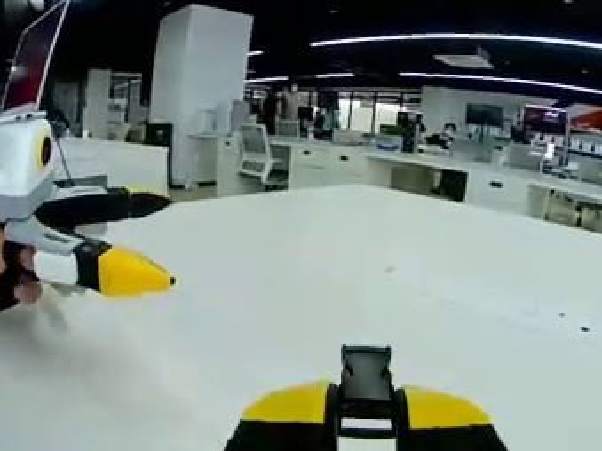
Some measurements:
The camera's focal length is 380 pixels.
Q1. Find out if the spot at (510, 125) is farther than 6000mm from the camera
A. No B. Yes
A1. A. No

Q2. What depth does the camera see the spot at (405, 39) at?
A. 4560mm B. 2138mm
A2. A. 4560mm

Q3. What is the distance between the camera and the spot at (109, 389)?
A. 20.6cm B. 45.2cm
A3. A. 20.6cm

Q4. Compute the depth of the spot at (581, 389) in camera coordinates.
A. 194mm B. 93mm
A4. A. 194mm

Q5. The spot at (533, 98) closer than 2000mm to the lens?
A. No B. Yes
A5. A. No

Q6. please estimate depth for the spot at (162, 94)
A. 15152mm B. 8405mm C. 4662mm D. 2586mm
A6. C. 4662mm

